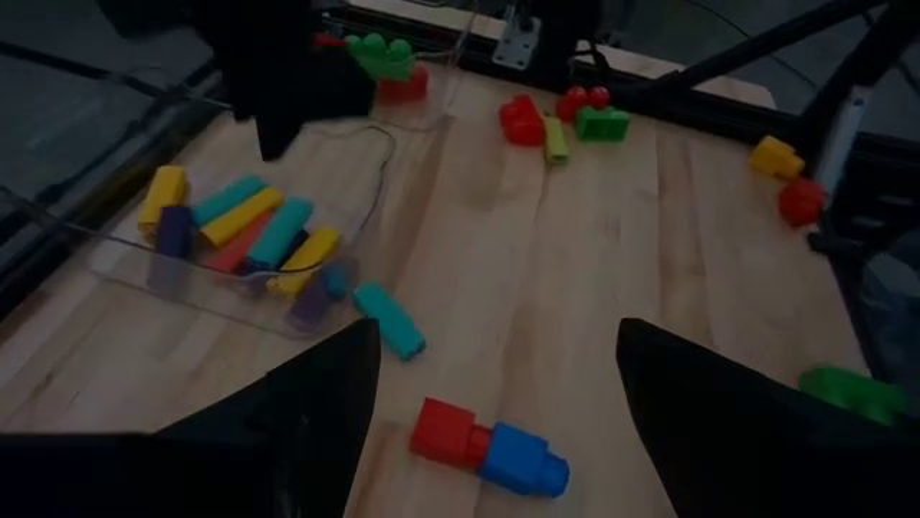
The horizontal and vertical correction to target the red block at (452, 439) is 18 mm left and 163 mm down.
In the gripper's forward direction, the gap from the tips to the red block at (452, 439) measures 158 mm.
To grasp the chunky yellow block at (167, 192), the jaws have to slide left.
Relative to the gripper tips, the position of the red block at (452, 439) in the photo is lower.
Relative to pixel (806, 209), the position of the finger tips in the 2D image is lower.
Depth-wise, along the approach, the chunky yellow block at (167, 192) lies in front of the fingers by 329 mm.
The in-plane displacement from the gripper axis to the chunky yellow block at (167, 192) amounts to 287 mm left and 29 mm down.
